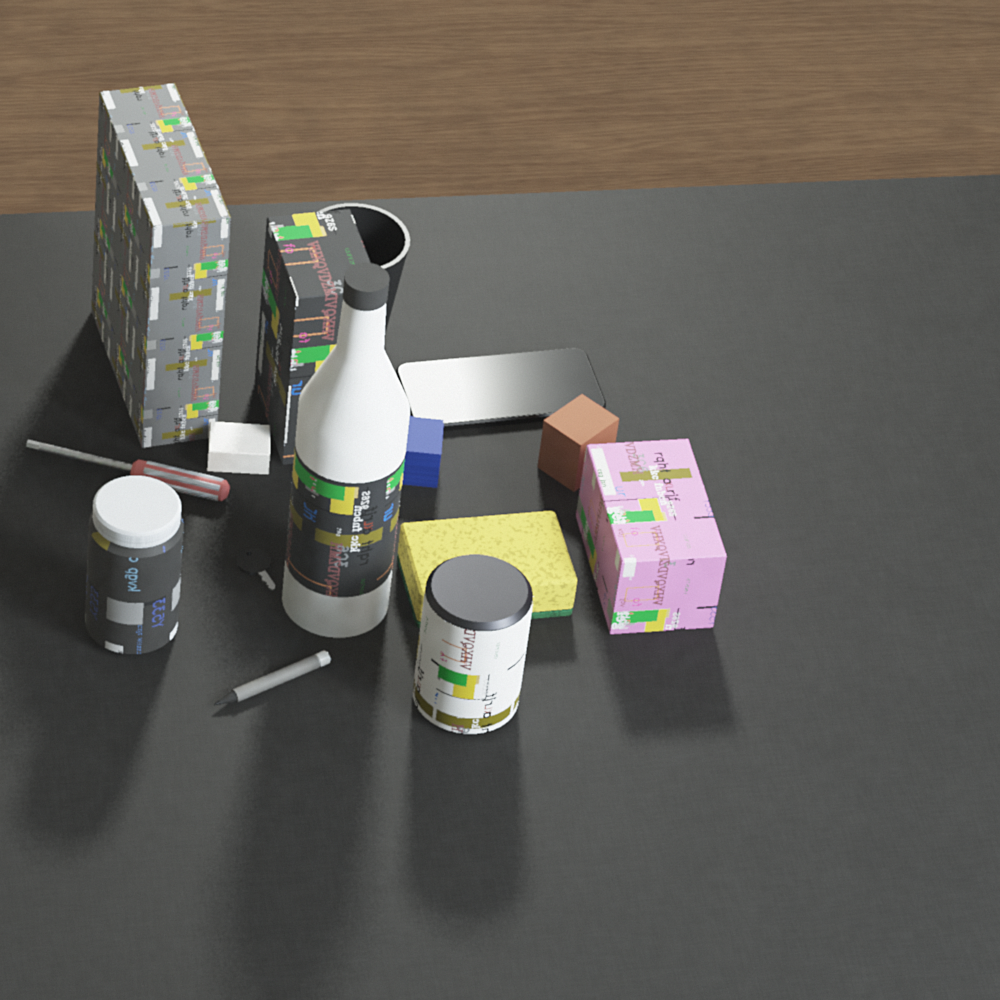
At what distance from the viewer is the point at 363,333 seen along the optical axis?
2.625 m

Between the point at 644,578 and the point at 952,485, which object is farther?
the point at 952,485

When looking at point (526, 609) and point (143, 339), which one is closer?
point (526, 609)

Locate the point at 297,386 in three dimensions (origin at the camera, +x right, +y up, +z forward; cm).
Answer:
(-14.7, 8.2, 286.2)

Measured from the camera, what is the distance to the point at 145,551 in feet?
8.813

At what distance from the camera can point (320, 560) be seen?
2.740 meters

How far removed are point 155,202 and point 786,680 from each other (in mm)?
561

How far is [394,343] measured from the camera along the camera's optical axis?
302.5 cm

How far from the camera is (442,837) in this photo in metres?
2.660

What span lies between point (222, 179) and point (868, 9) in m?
0.888

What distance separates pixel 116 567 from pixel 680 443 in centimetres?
43.7

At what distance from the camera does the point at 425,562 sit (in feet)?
9.191

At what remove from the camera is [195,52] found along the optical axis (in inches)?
184.16

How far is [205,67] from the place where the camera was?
4.658 meters

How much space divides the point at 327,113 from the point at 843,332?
1.632 metres

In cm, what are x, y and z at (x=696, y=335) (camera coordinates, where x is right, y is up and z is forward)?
(15.3, 12.8, 306.7)
